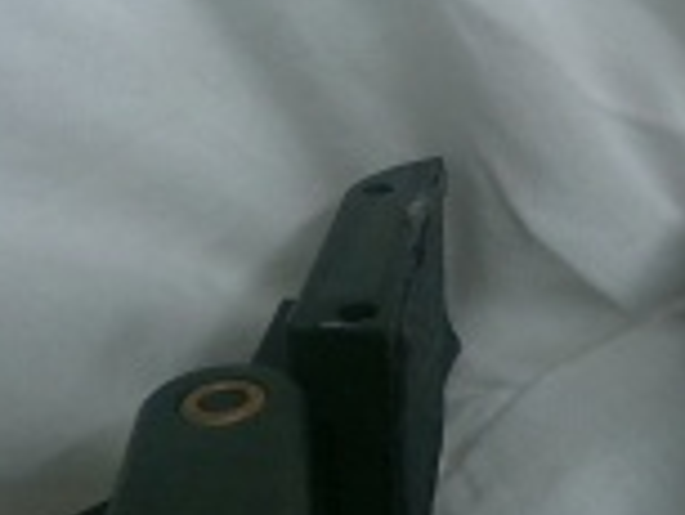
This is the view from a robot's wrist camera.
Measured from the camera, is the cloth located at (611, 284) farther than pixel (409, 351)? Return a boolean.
True
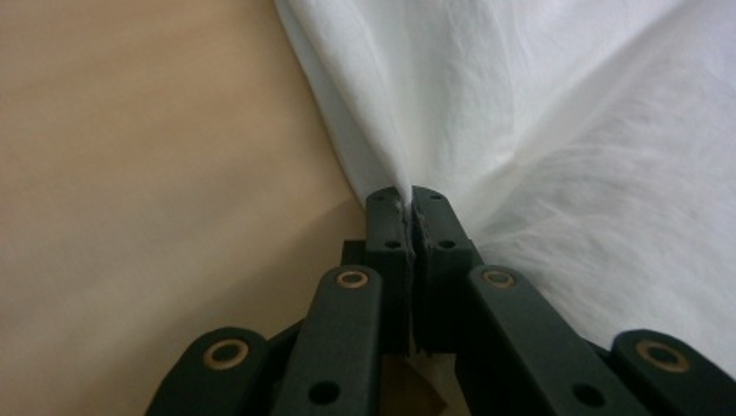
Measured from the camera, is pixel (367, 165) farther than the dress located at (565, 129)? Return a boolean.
False
